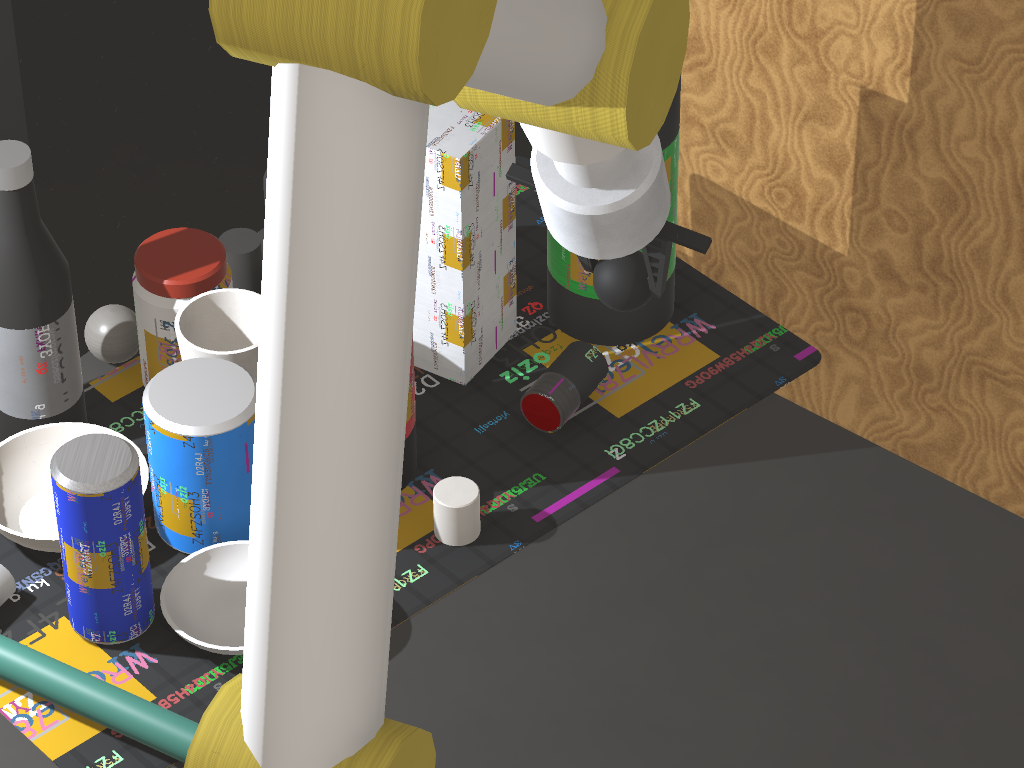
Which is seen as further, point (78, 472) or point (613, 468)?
point (613, 468)

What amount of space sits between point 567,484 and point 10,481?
14.17 inches

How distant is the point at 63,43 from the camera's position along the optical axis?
3896mm

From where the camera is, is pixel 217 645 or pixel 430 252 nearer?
pixel 217 645

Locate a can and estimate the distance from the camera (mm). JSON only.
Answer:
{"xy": [201, 451], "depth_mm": 2065}

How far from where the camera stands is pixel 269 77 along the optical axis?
12.602ft

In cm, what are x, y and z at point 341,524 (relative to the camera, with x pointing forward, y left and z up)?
(163.7, 8.3, -6.9)

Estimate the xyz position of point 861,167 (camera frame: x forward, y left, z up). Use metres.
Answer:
(2.472, -0.258, 0.160)

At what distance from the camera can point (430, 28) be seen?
58.81 inches

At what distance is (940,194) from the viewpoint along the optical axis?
95.79 inches

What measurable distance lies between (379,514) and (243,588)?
1.537 feet

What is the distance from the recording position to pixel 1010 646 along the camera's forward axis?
6.767 ft

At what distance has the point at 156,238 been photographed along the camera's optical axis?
2.201 metres

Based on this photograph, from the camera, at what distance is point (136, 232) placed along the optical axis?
3.623m

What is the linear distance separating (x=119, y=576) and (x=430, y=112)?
1.225ft

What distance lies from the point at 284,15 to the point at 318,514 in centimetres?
26.2

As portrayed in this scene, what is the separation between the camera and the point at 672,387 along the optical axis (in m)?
2.251

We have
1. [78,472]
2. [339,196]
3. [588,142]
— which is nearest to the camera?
[339,196]
